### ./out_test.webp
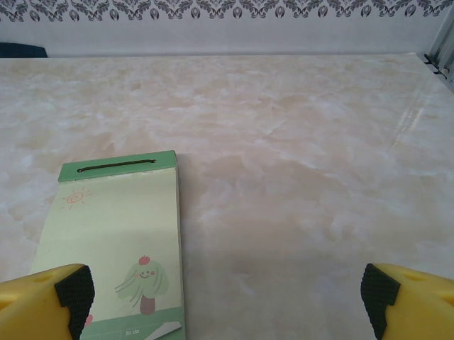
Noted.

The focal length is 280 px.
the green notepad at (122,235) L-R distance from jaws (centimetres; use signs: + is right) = -7.0
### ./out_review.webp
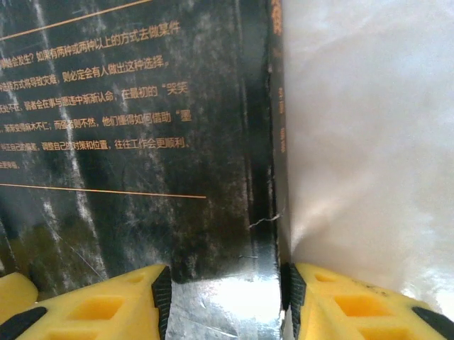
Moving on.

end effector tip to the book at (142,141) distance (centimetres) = 5.4
